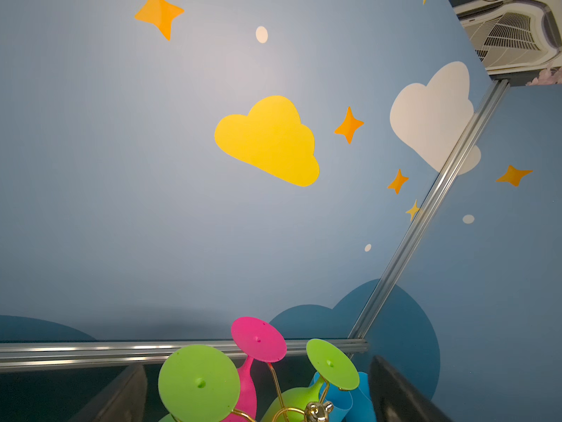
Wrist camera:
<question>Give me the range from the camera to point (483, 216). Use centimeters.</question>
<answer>71.9</answer>
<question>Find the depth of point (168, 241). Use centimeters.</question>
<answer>43.8</answer>
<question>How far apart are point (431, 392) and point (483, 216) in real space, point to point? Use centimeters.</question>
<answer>48.4</answer>
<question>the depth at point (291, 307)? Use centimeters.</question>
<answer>67.8</answer>
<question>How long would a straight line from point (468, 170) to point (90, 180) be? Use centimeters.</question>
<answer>94.7</answer>
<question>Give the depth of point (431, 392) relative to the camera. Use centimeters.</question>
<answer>68.7</answer>
